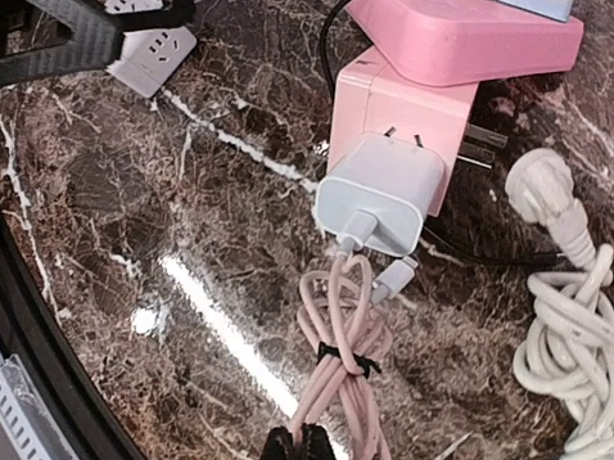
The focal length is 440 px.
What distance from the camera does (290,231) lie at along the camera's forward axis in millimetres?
262

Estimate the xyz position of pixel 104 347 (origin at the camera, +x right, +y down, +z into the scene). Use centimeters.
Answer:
(-14.4, 8.5, 28.5)

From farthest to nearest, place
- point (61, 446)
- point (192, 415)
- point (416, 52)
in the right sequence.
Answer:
point (61, 446) > point (192, 415) > point (416, 52)

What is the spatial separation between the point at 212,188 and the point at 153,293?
0.081 m

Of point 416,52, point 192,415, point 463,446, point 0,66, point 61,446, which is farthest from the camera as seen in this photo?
point 61,446

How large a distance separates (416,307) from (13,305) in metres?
0.322

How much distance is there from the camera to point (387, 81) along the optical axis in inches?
6.96

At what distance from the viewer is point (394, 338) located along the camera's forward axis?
238 mm

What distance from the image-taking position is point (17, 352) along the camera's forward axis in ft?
1.008

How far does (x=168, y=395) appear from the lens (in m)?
0.268

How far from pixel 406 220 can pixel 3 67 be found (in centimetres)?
14.9

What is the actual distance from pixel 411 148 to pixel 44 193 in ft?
0.980

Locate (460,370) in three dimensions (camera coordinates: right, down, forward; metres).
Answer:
(0.085, 0.078, 0.226)

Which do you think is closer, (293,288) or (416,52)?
(416,52)

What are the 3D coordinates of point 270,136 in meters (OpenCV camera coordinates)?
(-0.023, -0.059, 0.274)

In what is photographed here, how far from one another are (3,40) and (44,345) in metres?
0.243

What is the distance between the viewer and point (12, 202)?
0.332 meters

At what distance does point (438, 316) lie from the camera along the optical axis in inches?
9.20

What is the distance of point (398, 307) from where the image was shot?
0.240m

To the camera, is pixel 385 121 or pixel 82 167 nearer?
pixel 385 121

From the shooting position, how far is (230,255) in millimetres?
270

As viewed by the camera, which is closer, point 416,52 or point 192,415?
point 416,52

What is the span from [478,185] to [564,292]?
80 millimetres
